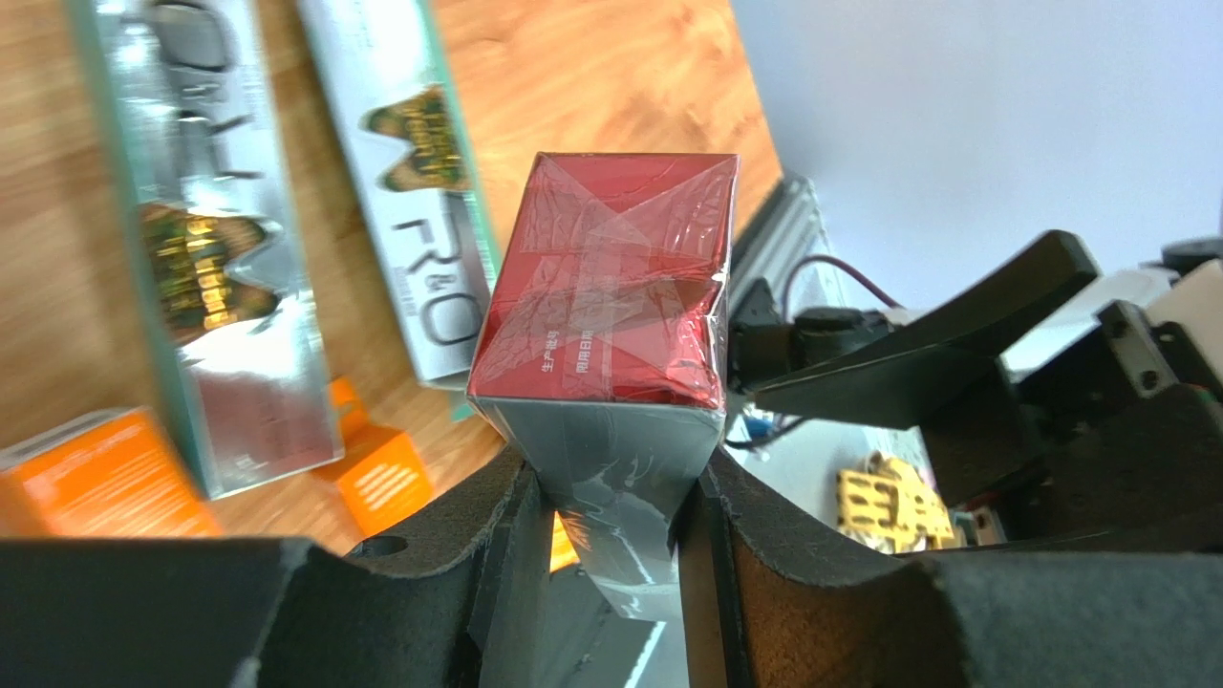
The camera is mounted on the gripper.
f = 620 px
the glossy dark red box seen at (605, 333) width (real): 3.4 cm
